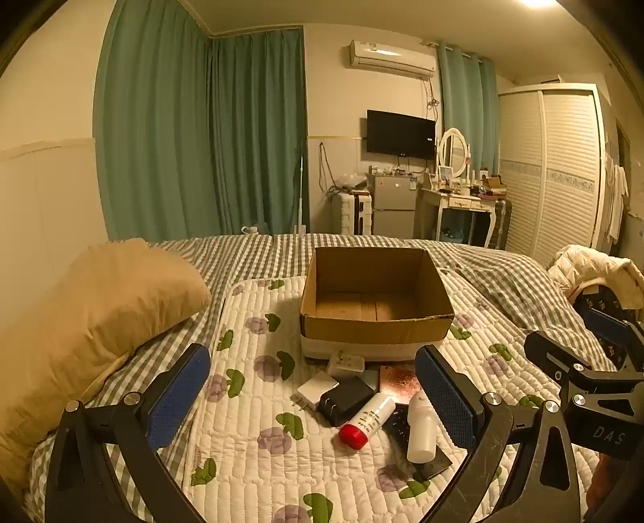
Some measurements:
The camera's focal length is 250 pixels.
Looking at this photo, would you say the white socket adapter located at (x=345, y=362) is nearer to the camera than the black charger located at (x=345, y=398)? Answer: no
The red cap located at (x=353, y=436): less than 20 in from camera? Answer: yes
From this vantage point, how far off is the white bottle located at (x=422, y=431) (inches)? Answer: 8.7
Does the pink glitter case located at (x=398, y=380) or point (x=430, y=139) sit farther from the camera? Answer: point (x=430, y=139)
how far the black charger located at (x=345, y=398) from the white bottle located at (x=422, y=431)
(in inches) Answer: 4.3
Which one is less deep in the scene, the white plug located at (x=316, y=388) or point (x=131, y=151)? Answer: white plug located at (x=316, y=388)
